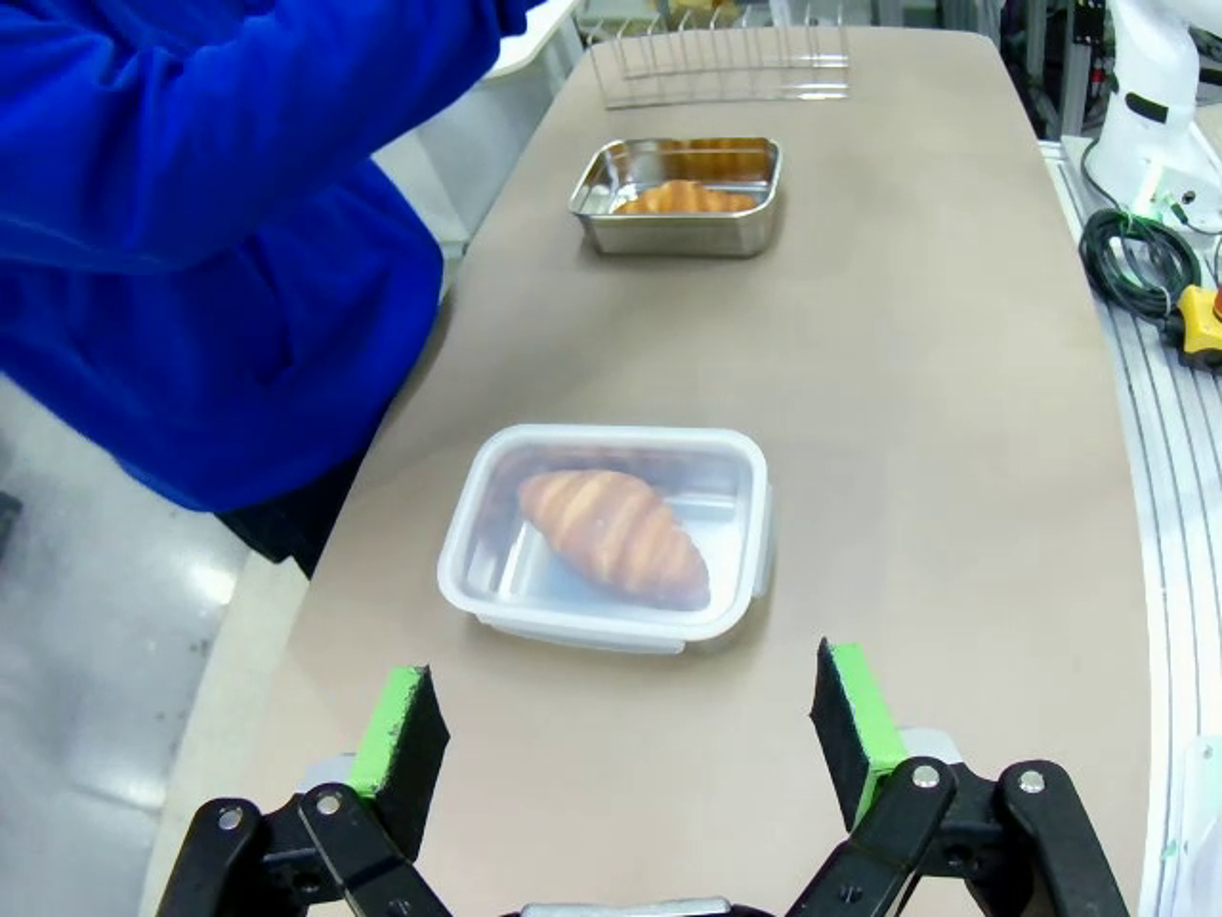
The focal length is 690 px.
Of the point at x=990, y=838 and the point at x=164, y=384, the point at x=164, y=384 is lower.
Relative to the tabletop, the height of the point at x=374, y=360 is 45 millimetres.
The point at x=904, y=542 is 0 millimetres above the tabletop.
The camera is 402 millimetres above the tabletop.
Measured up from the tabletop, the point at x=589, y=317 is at 0 millimetres.
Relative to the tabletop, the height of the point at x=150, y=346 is 201 millimetres.
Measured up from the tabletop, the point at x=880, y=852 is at 306 millimetres.
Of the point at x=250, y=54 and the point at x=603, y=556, the point at x=250, y=54 is higher.
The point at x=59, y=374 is 231 millimetres above the tabletop.
